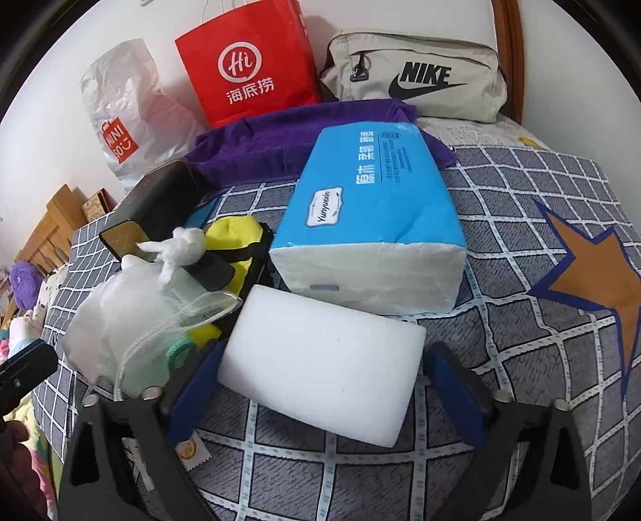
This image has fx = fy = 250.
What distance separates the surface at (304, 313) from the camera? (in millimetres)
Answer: Roughly 102 mm.
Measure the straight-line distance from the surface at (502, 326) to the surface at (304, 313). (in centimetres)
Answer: Roughly 10.5 cm.
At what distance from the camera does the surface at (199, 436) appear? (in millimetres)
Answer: Roughly 106 mm.
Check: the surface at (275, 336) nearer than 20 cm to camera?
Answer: Yes.
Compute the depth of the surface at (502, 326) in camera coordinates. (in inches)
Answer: Roughly 4.2 in.
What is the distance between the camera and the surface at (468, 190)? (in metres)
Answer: Roughly 0.187 m.
